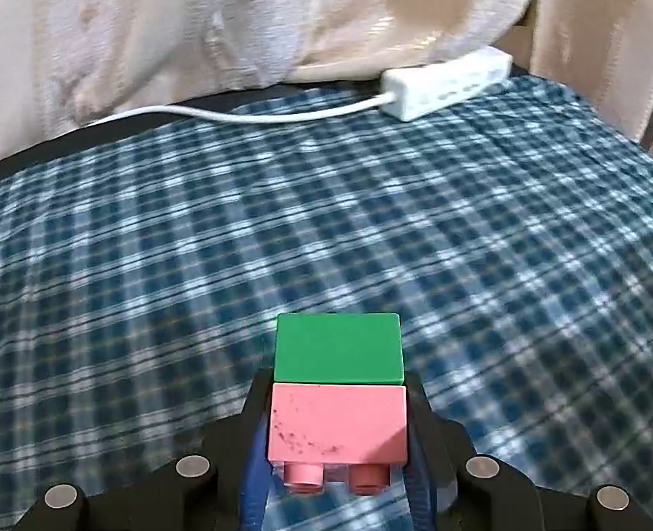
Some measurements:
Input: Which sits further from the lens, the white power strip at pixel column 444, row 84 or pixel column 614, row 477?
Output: The white power strip at pixel column 444, row 84.
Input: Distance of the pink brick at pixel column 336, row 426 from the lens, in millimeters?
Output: 96 mm.
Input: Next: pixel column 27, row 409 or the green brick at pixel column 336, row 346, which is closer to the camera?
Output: The green brick at pixel column 336, row 346.
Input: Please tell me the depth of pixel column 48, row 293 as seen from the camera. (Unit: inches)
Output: 9.8 in.
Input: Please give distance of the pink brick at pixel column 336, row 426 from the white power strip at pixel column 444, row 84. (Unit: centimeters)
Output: 38.9 cm.
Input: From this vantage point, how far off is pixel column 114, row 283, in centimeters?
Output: 25.7 cm.
